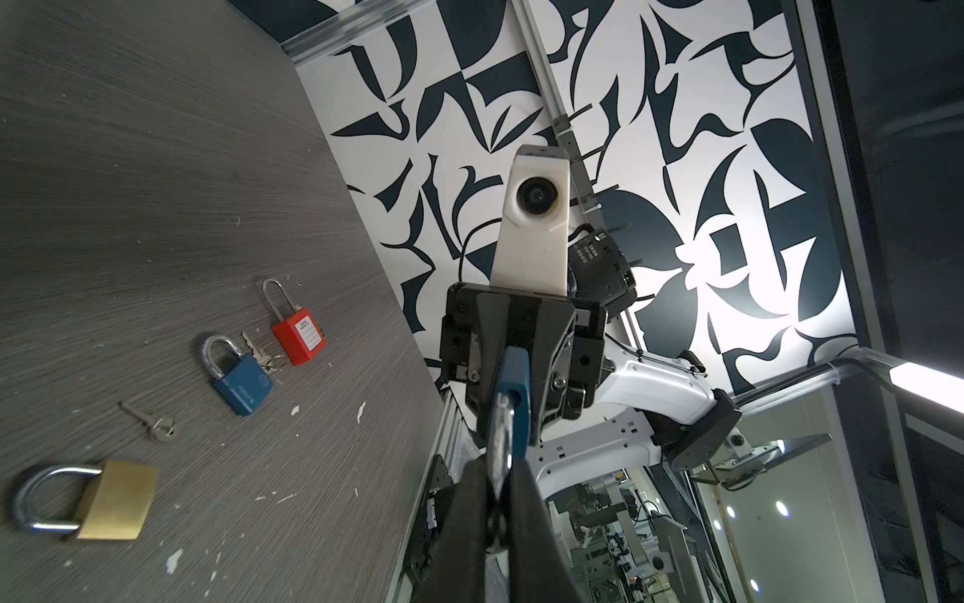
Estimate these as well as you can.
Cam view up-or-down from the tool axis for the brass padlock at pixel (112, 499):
down
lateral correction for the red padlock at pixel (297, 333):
left
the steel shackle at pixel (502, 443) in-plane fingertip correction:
0.3 cm to the right, then 1.5 cm up
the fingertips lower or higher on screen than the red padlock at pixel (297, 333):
lower
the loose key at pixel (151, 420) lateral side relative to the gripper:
left
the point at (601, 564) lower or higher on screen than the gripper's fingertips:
lower
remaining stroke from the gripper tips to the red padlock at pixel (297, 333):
23.0 cm
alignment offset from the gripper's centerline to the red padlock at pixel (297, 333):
19.7 cm to the left, then 10.5 cm down
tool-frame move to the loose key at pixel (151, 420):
21.7 cm to the left, then 7.9 cm down, then 9.8 cm forward
